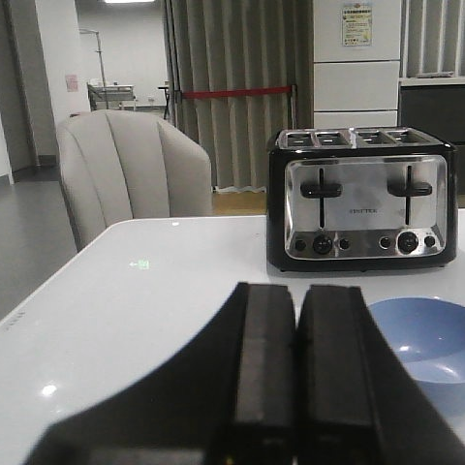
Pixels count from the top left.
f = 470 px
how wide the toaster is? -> around 0.252 meters
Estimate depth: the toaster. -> around 0.629 meters
